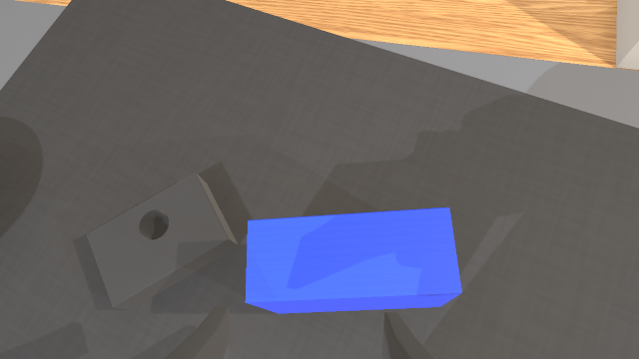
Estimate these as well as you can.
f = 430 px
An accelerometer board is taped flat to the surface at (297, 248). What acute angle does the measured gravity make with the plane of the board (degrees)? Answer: 90°
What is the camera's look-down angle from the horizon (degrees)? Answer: 68°
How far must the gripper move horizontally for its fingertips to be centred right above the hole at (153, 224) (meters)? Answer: 0.11m
